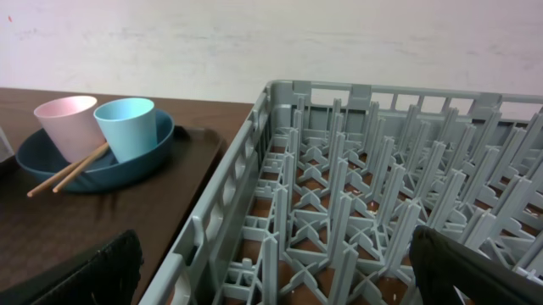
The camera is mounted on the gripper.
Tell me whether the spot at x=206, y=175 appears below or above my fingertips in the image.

above

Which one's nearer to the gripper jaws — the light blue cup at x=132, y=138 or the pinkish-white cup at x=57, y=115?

the light blue cup

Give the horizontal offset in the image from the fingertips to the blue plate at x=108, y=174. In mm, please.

left: 199 mm

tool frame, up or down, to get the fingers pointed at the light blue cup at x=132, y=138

down

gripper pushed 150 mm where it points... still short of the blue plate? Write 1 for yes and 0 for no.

1

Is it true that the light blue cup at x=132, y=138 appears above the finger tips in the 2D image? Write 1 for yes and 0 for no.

1

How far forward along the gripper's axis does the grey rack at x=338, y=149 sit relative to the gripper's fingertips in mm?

236 mm

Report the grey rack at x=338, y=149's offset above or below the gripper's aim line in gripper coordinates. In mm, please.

down: 67 mm

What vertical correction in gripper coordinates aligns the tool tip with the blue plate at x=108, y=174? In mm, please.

down: 95 mm

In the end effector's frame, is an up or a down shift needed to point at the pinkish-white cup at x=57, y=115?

down

